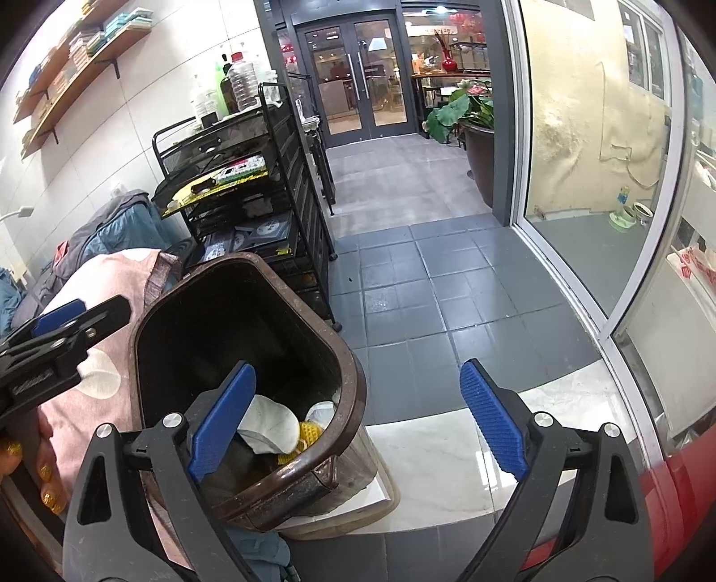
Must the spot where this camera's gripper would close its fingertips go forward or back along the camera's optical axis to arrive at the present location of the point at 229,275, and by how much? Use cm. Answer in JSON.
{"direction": "forward", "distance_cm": 21.9}

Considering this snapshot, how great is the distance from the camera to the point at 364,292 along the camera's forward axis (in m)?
1.19

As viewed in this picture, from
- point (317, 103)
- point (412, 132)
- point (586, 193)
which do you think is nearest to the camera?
point (586, 193)

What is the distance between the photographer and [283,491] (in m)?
0.13

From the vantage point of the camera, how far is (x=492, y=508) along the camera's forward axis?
0.47 metres

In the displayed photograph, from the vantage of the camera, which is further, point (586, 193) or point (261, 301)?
point (586, 193)

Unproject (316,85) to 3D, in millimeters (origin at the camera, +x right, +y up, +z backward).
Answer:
(-628, 2991, -3204)

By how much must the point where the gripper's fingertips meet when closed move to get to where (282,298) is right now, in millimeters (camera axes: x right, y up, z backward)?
(-77, 27, -136)

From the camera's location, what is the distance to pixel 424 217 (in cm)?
179.8

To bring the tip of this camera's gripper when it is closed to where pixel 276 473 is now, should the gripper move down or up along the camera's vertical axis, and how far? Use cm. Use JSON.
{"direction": "down", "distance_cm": 7.9}

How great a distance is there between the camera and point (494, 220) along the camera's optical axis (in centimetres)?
141.1

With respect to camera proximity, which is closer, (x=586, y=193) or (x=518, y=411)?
(x=518, y=411)

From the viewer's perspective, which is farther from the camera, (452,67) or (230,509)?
(452,67)

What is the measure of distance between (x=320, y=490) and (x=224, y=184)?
2.007 feet

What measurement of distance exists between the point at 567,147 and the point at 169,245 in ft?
6.74

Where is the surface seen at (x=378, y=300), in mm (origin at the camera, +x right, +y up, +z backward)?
(80, -45, -1141)

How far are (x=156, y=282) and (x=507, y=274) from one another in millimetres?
1235

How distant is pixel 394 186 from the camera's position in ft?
7.53

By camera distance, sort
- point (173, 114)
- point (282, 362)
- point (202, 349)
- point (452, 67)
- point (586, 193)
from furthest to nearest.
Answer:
1. point (452, 67)
2. point (586, 193)
3. point (173, 114)
4. point (282, 362)
5. point (202, 349)

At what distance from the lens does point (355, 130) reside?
3.72m

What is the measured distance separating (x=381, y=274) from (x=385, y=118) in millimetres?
3438

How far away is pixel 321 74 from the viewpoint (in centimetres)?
308.8

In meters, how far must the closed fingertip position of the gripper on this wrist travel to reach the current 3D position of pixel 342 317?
0.98

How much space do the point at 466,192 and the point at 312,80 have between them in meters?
2.96

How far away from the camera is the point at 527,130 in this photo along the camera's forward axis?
923mm

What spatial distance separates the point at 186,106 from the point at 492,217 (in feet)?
5.53

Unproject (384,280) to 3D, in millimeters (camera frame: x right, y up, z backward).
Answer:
(111, 43, -1234)
